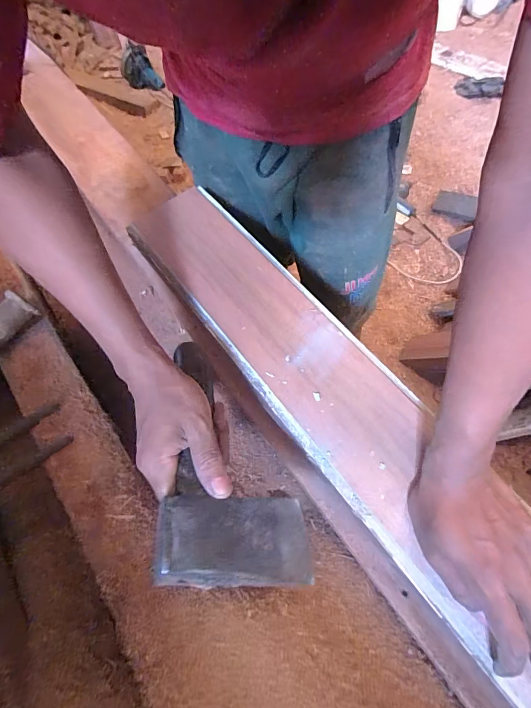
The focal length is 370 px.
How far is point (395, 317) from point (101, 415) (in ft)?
3.941

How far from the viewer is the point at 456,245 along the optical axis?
163.4 centimetres

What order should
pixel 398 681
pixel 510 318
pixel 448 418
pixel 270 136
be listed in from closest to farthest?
pixel 510 318 < pixel 448 418 < pixel 398 681 < pixel 270 136

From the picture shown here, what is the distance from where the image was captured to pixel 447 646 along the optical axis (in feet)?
1.148

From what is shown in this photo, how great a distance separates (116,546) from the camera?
13.38 inches

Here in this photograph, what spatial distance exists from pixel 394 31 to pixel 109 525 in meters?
0.583

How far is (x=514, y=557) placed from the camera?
29.4 centimetres

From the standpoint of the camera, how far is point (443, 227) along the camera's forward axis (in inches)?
64.87

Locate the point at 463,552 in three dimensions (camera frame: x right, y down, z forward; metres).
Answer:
(0.158, 0.159, 0.297)

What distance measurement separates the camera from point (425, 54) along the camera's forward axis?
17.21 inches

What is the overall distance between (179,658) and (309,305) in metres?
0.368

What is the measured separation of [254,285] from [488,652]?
0.427 meters

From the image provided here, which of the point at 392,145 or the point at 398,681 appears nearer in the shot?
the point at 398,681

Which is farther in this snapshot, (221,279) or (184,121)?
(184,121)

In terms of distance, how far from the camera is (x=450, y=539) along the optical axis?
30.5 centimetres

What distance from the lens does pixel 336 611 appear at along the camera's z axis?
372 millimetres

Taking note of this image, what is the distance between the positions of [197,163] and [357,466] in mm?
518

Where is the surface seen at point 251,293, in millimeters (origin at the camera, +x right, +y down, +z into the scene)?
(-17, -78, 478)

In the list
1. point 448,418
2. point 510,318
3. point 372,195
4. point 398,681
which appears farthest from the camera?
point 372,195

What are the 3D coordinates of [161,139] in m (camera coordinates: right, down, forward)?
(-0.599, -1.231, 2.137)

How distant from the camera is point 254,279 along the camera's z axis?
491mm

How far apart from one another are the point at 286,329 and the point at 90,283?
22.1 centimetres

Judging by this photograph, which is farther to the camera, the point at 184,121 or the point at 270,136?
the point at 184,121
